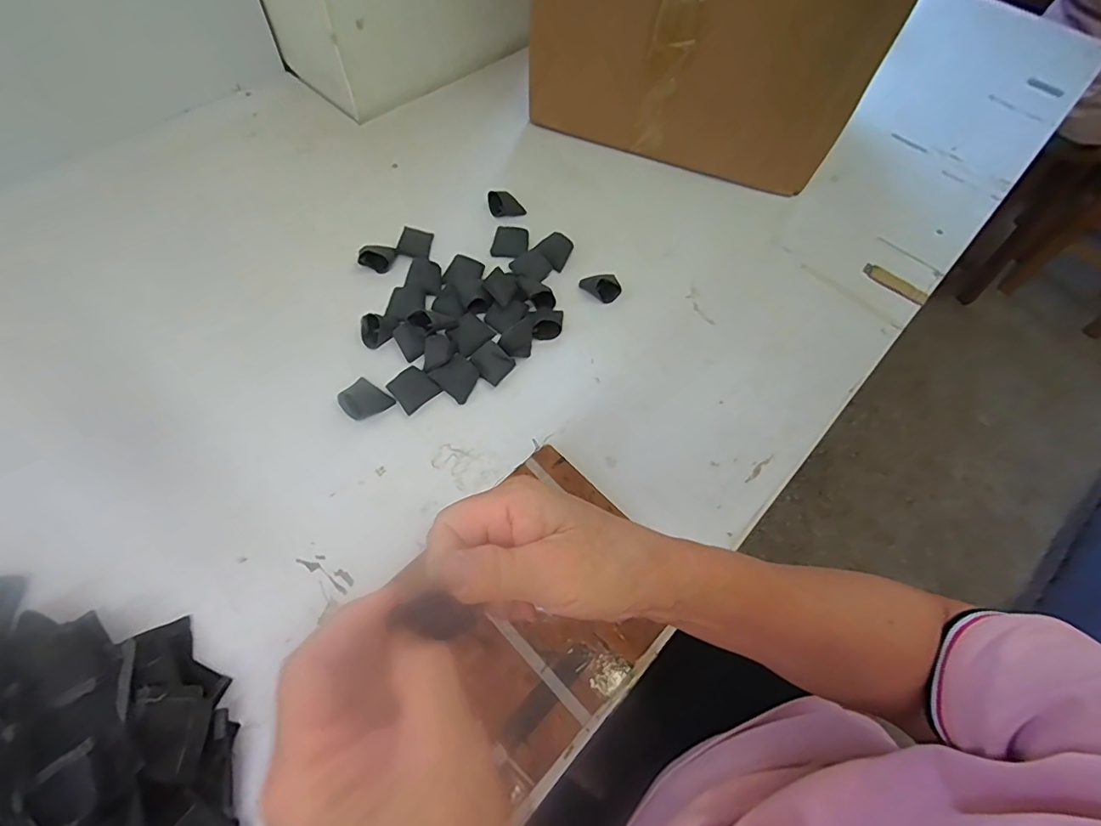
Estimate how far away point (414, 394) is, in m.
0.484
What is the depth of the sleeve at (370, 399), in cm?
48.5
